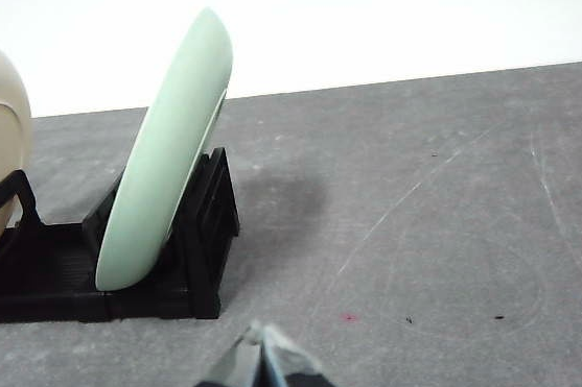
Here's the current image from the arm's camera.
How long do you think the sage-green plate at (177, 125) is? Use inches. Just the number.

6.8

Looking at this photo, what's the depth of the sage-green plate at (177, 125)? Use inches. Just the number.

9.4

